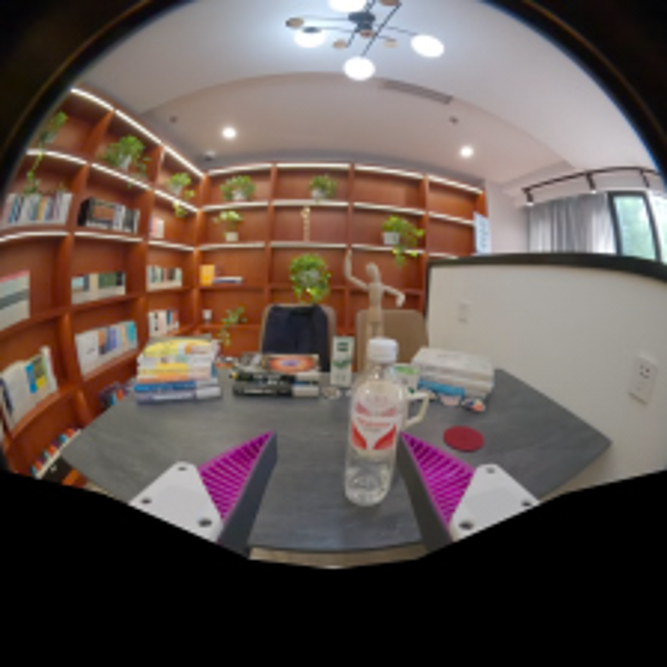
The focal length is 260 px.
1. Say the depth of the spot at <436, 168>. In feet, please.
7.5
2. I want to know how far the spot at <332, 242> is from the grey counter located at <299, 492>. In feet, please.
8.1
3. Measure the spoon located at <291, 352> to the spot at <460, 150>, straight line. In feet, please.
not in frame
